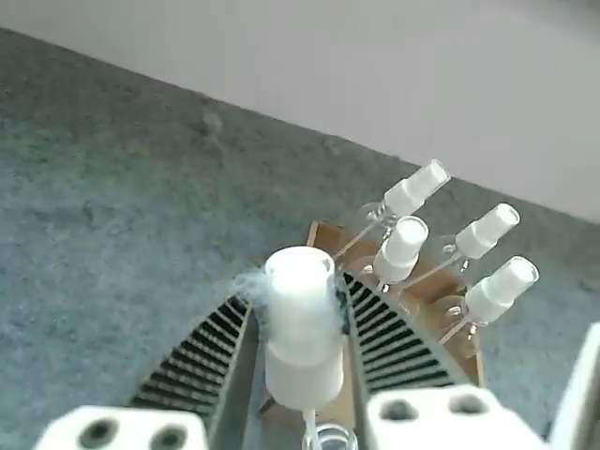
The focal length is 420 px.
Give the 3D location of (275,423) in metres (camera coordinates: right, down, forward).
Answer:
(-0.016, 0.131, 0.281)

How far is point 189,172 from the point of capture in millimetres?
392

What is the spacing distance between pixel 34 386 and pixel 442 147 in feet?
1.53

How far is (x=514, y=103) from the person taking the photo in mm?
474

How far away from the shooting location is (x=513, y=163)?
0.53m

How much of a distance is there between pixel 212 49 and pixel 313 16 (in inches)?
4.21

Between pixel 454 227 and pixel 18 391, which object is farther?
pixel 454 227

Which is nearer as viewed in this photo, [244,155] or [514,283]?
[514,283]

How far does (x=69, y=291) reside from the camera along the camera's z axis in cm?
28.9

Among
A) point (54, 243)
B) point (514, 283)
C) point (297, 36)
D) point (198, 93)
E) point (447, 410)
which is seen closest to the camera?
point (447, 410)

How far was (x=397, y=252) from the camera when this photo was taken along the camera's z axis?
23.7 centimetres

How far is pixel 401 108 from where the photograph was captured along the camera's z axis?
18.83 inches

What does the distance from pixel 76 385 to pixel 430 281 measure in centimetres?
28.4

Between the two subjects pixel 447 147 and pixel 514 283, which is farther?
pixel 447 147

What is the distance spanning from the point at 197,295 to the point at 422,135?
13.00 inches

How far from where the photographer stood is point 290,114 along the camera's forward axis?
0.49m

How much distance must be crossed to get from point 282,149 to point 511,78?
0.835ft

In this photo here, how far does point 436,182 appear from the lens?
272 millimetres

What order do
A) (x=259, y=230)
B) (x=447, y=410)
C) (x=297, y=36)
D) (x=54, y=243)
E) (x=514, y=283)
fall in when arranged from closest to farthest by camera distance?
1. (x=447, y=410)
2. (x=514, y=283)
3. (x=54, y=243)
4. (x=259, y=230)
5. (x=297, y=36)

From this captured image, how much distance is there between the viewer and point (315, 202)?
0.42 m

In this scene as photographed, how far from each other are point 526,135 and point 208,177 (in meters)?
0.38

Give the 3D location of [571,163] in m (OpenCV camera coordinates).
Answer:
(0.342, -0.077, 0.534)

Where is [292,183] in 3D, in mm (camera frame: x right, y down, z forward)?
(-6, -42, 430)
